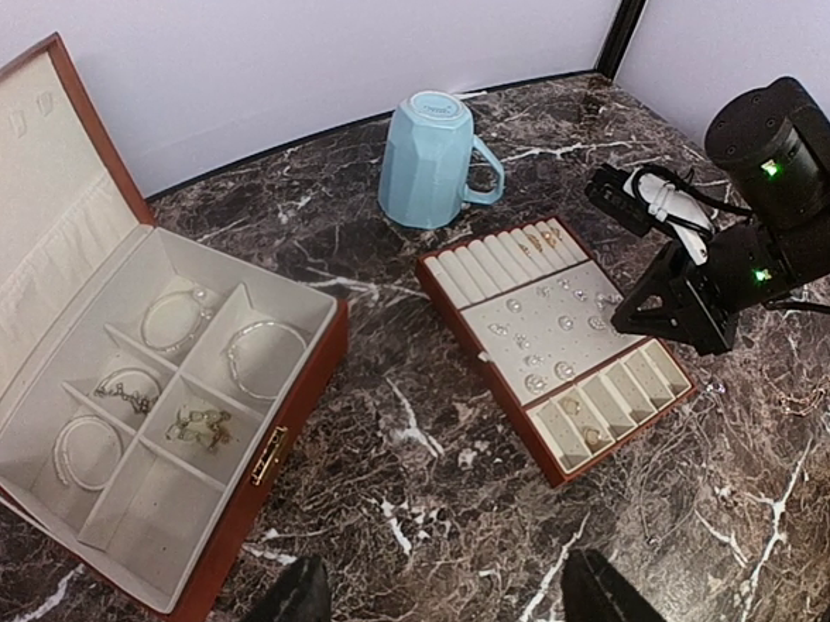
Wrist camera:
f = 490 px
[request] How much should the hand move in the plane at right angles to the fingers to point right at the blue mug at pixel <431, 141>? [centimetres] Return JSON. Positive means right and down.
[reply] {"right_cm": -0.9, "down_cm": -6.7}
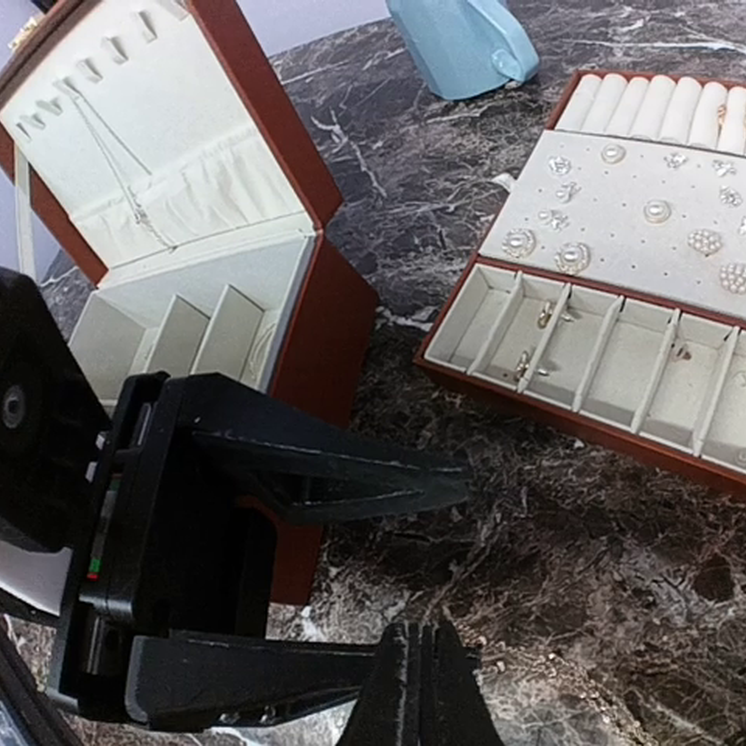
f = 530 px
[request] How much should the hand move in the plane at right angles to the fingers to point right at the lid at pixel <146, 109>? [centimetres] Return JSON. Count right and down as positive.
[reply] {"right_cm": -14.8, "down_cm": -11.4}
